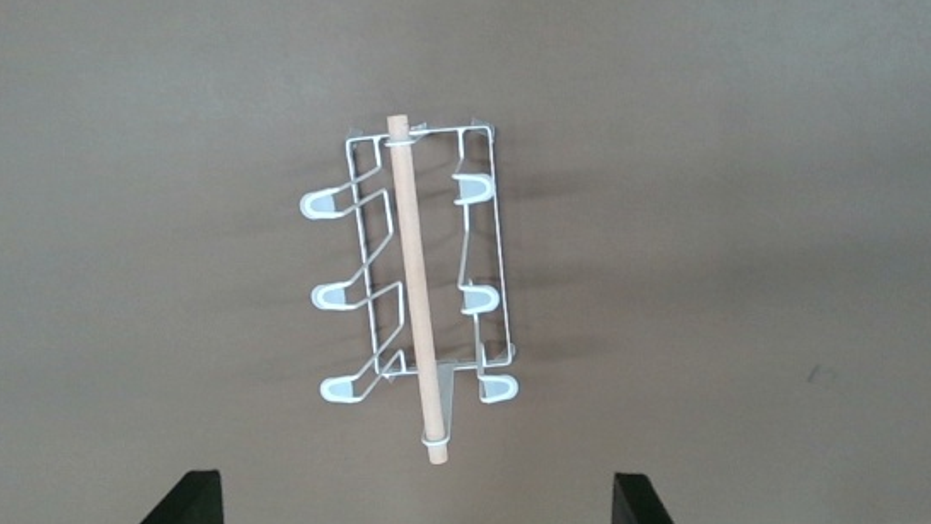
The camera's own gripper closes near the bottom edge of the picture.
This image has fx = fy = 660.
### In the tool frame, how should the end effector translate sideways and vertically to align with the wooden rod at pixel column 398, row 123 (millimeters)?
It's 30 mm left and 130 mm up.

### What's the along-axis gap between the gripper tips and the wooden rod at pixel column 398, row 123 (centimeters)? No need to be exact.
Something like 28 cm.

